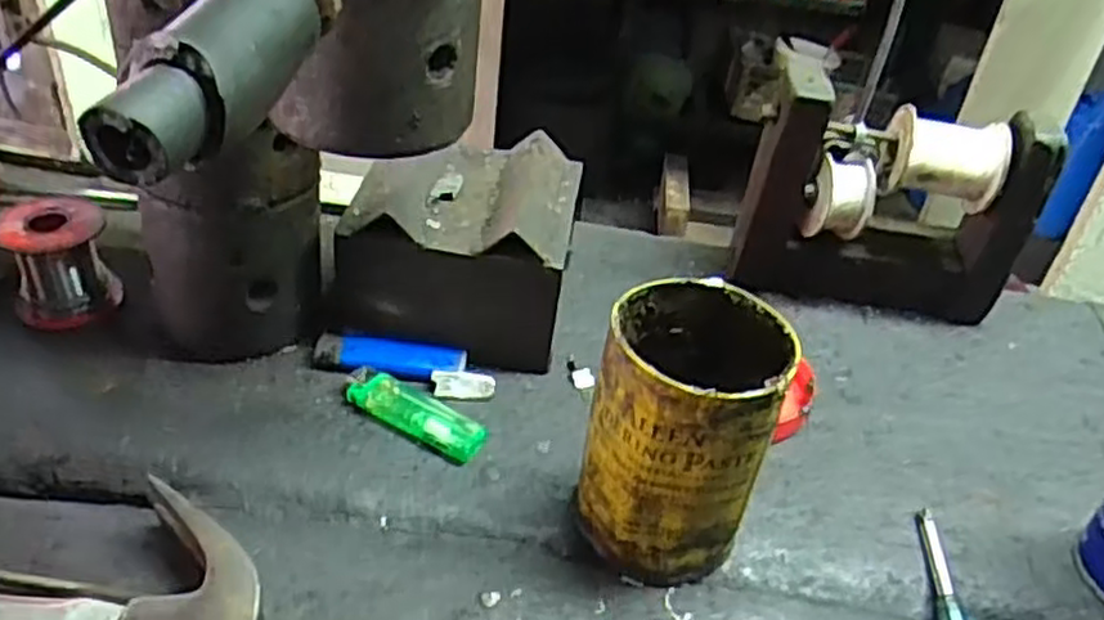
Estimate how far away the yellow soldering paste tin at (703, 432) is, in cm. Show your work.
Opposite edges: (730, 283), (622, 574)
Physical span ≈ 13.6 cm
Span in pixels = √((730 - 622)² + (574 - 283)²) = 310 px
Focal length ≈ 890 px
Depth = focal length × physical span / span in pixels = 890 × 13.6 / 310 = 39.0 cm
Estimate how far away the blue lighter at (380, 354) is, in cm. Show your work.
Opposite edges: (314, 347), (465, 368)
Physical span ≈ 8.2 cm
Span in pixels = √((465 - 314)² + (368 - 347)²) = 152 px
Depth = focal length × physical span / span in pixels = 890 × 8.2 / 152 = 48.0 cm
